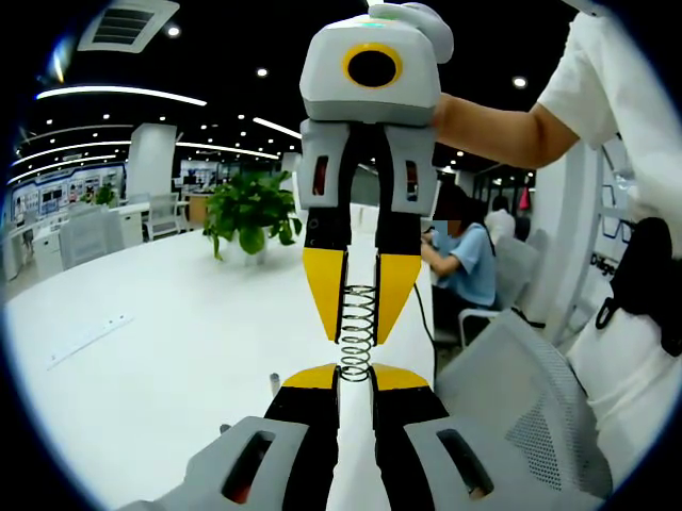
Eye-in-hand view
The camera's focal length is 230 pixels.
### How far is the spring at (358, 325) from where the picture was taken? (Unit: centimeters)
12 cm

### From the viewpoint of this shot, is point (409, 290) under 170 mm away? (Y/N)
Y

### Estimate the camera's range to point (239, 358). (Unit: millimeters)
309 mm

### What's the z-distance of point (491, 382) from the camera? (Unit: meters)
0.21 m

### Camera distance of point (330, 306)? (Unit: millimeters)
109 mm

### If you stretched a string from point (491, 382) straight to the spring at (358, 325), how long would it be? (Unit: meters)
0.23 m

